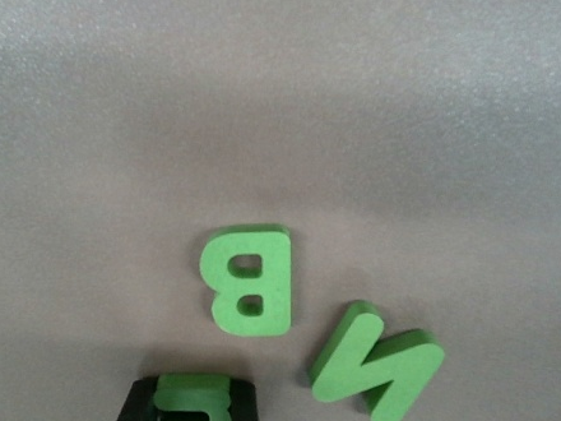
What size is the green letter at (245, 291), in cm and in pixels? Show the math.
Physical span ≈ 3.2 cm
Endpoints: (245, 226), (245, 336)
Span in the image = 336 − 226 = 110 px
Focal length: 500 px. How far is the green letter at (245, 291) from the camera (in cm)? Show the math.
Depth = focal length × physical span / span in the image = 500 × 3.2 / 110 = 14.5 cm
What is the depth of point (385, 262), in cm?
14.2
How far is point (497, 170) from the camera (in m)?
0.13
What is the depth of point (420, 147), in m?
0.13
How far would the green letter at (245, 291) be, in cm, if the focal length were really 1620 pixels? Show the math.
Depth = focal length × physical span / span in the image = 1620 × 3.2 / 110 = 47.1 cm
